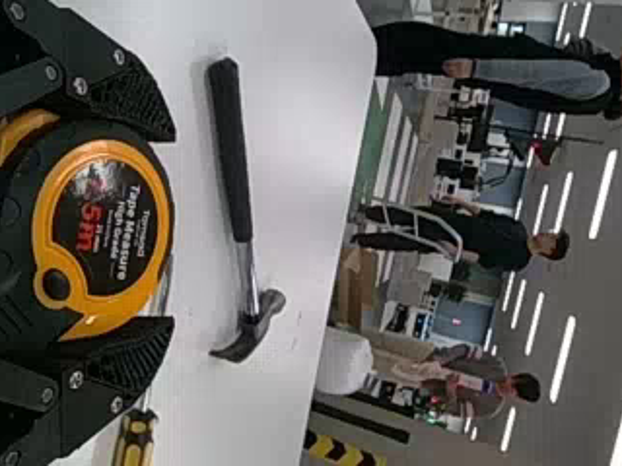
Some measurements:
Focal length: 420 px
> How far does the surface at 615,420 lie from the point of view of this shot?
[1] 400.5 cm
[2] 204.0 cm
1
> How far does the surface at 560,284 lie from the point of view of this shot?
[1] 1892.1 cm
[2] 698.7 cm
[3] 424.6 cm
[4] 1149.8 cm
2
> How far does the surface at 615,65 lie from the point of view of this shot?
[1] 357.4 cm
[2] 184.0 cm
2
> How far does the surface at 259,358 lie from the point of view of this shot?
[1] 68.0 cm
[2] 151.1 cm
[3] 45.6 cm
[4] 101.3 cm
3
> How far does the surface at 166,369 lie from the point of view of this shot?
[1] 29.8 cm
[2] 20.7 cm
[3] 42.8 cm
1
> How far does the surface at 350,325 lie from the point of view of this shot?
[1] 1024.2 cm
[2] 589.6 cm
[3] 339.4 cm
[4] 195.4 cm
3
